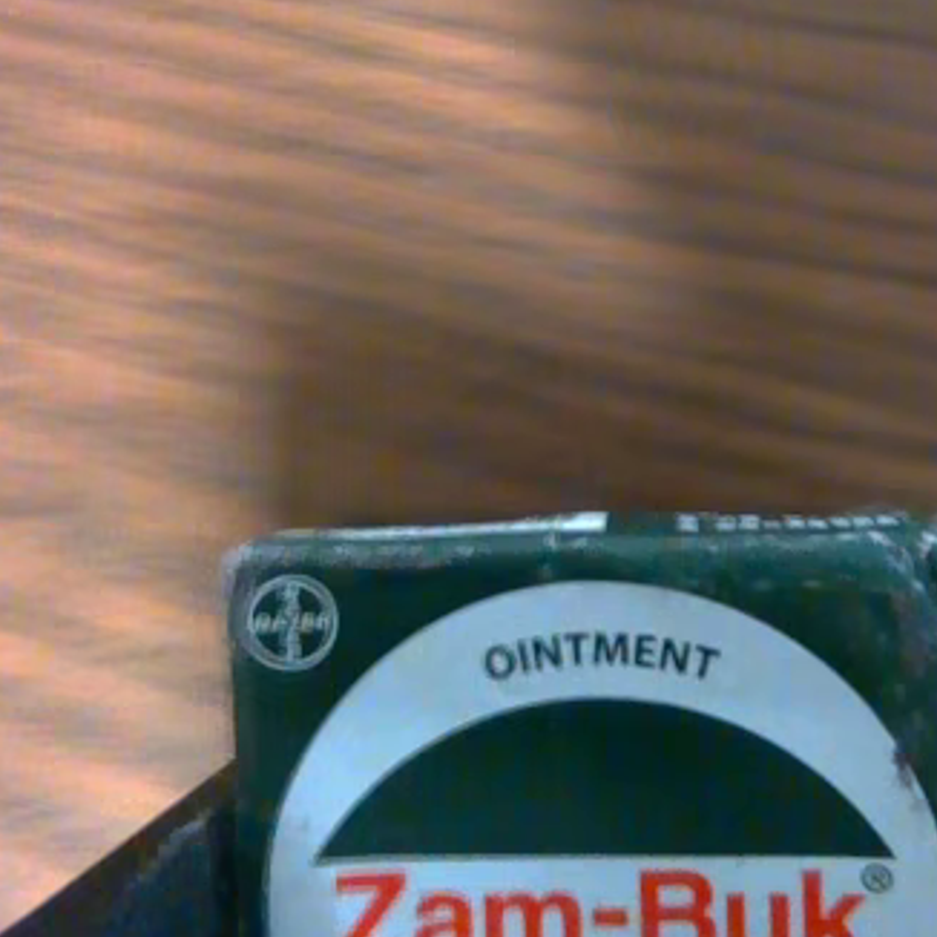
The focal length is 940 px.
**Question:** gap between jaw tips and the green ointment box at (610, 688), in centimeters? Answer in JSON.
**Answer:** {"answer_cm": 3.0}

